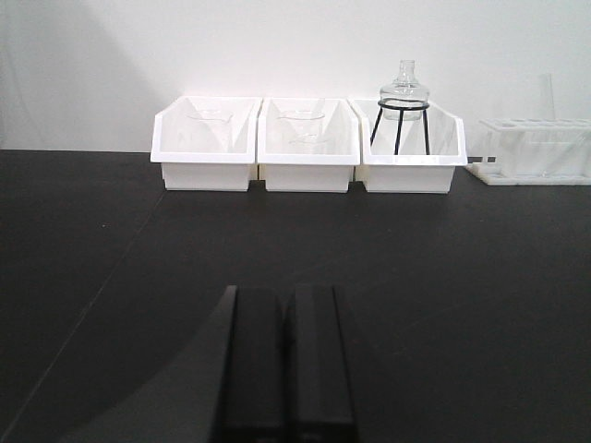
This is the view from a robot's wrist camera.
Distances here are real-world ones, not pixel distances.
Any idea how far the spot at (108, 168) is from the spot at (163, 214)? About 236 millimetres
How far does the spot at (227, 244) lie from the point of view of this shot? About 545 millimetres
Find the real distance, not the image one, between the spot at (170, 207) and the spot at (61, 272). About 193 millimetres
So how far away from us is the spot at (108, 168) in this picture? About 795 millimetres
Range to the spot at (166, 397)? About 73 millimetres
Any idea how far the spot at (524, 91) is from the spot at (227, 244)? About 653 millimetres
